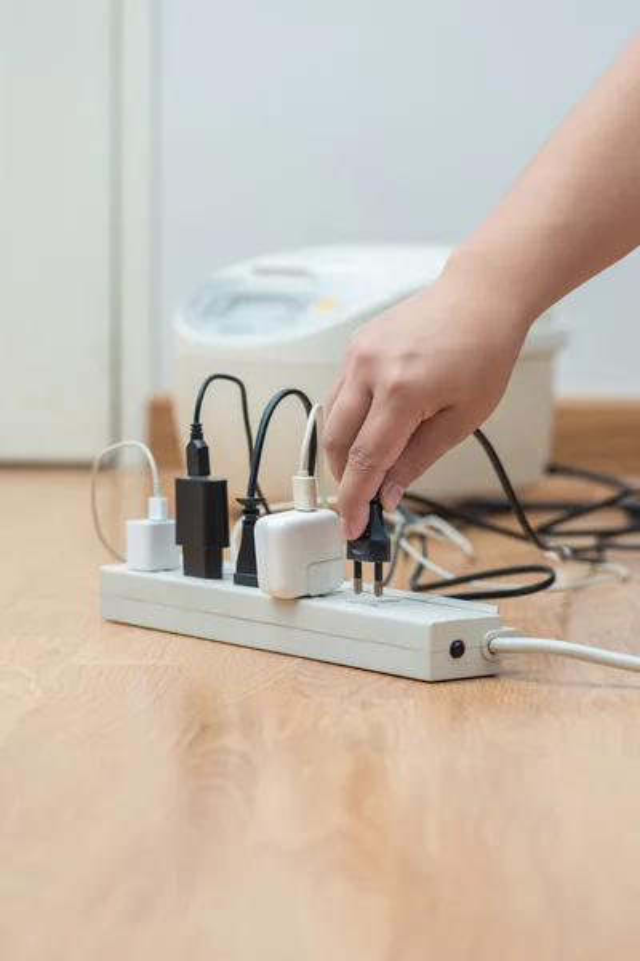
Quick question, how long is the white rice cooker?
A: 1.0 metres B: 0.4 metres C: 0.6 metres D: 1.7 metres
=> B: 0.4 metres
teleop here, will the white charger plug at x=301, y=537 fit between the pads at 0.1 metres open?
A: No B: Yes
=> B: Yes
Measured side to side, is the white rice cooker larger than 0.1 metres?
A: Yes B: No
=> A: Yes
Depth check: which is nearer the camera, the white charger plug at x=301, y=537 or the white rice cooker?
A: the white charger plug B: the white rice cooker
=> A: the white charger plug
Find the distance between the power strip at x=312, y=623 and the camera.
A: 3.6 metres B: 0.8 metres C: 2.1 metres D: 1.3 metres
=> D: 1.3 metres
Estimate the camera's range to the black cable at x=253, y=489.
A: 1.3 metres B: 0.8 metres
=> A: 1.3 metres
